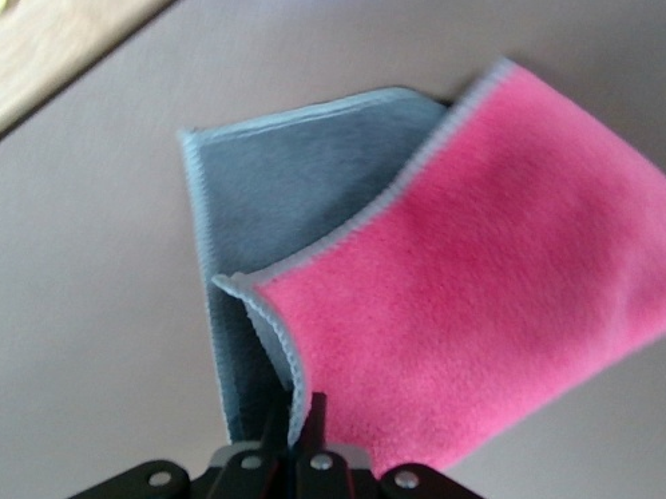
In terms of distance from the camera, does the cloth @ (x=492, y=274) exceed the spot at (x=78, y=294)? Nope.
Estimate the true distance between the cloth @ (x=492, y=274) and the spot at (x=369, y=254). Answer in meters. 0.046 meters.
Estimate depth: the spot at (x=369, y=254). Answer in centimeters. 19.3 centimeters.
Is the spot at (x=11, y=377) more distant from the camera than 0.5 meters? Nope.
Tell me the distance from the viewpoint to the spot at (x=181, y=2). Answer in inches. 7.3 inches.
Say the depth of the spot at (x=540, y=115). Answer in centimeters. 19.3 centimeters.
